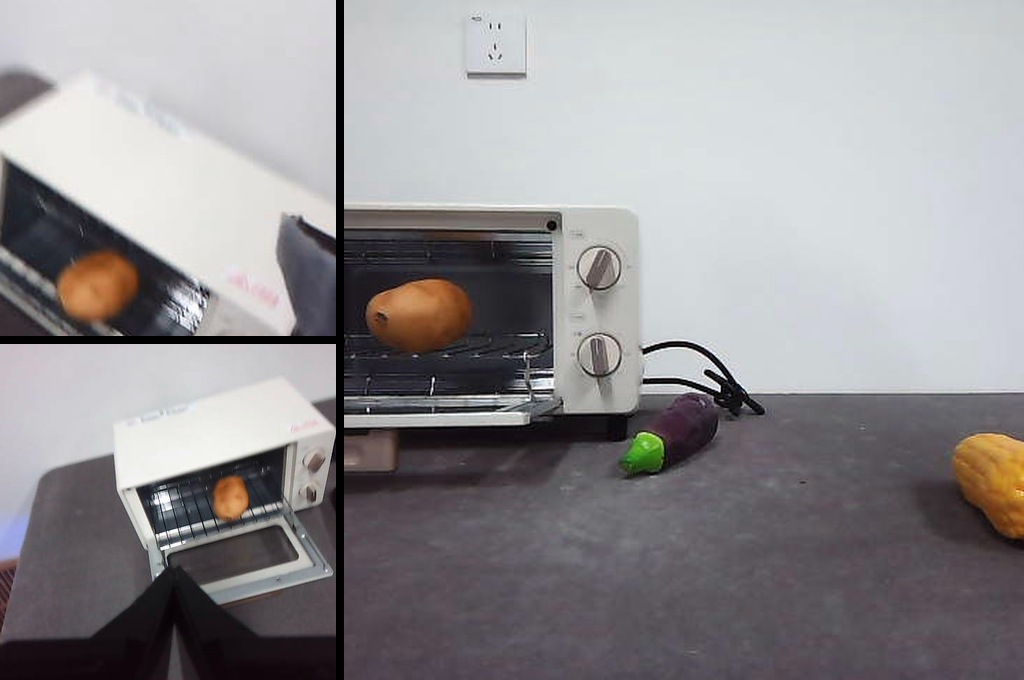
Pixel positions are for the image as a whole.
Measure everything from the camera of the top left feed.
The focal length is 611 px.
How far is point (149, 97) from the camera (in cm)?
101.2
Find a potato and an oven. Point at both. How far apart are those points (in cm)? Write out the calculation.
Potato: at (98, 284), depth ≈ 60.6 cm
Oven: at (163, 180), depth ≈ 65.2 cm
Gap across the image ≈ 12.1 cm
Depth gap = 65.2 - 60.6 = 4.6 cm
Distance = √(gap across the image² + depth gap²) = √(12.1² + 4.6²) = 12.9 cm
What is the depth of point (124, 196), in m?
0.620
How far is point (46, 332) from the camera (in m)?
0.707
